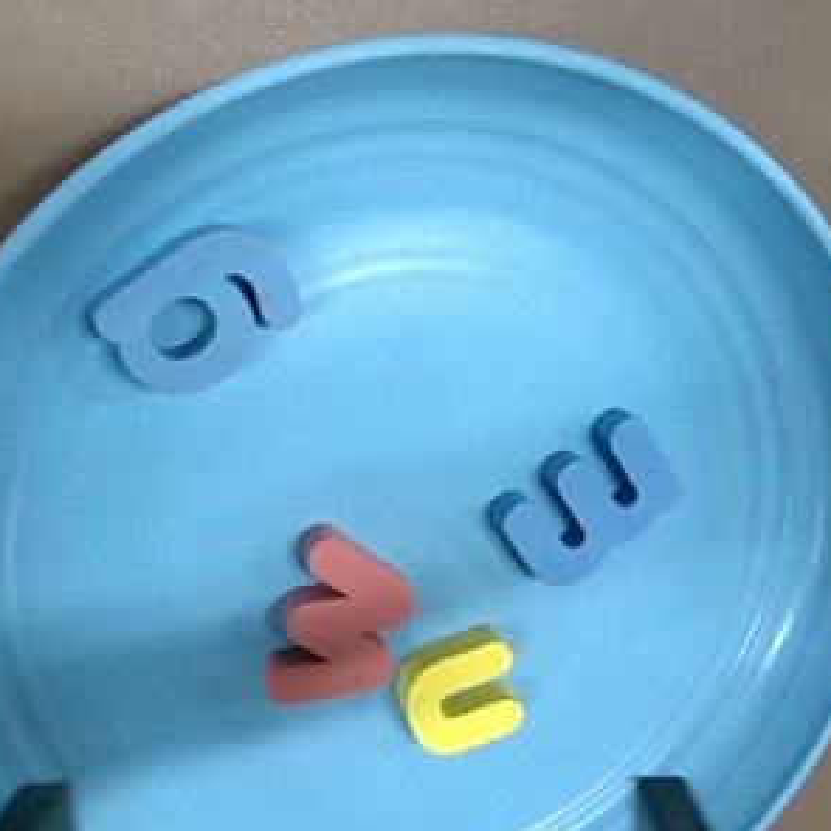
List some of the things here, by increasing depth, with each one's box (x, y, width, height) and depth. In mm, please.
- blue foam letter: [90, 225, 211, 169], 194 mm
- red foam letter: [265, 524, 152, 180], 213 mm
- blue foam letter: [487, 408, 192, 178], 223 mm
- yellow foam letter: [397, 625, 127, 130], 230 mm

